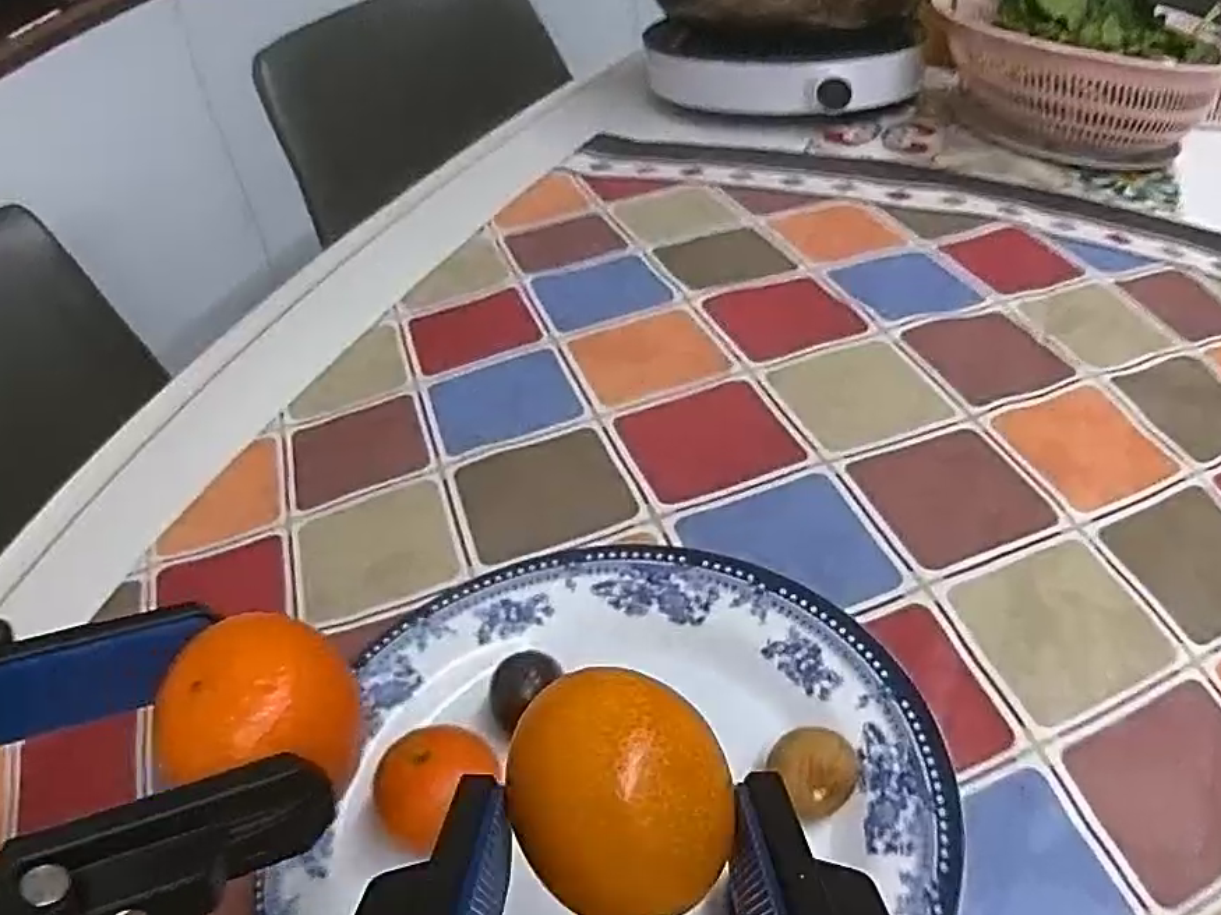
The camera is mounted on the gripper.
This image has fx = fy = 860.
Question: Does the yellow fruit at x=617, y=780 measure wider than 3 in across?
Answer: no

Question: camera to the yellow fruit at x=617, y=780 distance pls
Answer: The yellow fruit at x=617, y=780 has a depth from the camera of 4.3 in.

